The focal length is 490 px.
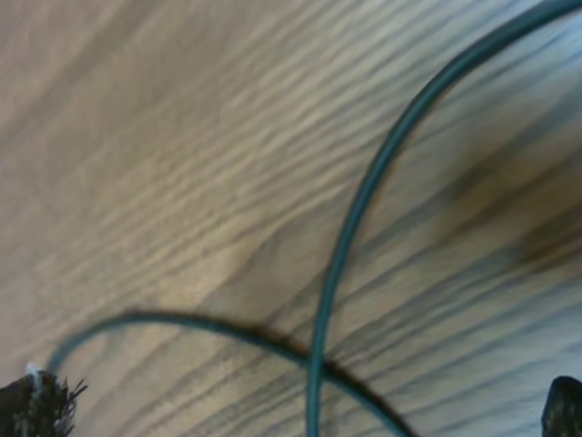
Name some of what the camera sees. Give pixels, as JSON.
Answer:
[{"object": "cable", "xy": [332, 273]}]

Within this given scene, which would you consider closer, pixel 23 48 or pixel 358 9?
pixel 358 9

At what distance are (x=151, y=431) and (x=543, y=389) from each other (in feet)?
0.50

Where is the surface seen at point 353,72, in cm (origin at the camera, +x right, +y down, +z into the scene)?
(1.8, -4.2, 13.8)

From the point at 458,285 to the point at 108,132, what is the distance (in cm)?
13.6

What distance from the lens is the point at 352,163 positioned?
143 millimetres

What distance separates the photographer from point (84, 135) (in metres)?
0.19

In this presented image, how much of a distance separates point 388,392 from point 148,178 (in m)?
0.11

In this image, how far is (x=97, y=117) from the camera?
0.19m

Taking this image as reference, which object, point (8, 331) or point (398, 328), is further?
point (8, 331)

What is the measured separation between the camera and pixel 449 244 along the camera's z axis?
134 millimetres

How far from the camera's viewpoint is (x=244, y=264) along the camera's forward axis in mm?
167

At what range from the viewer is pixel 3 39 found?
0.20 m

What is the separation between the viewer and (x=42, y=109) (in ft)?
0.65

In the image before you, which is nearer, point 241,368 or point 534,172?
point 534,172

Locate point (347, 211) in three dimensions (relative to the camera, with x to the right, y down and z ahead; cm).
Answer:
(1.7, -0.2, 14.7)

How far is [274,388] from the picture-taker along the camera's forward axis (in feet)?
0.56

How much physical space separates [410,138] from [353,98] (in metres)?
0.02
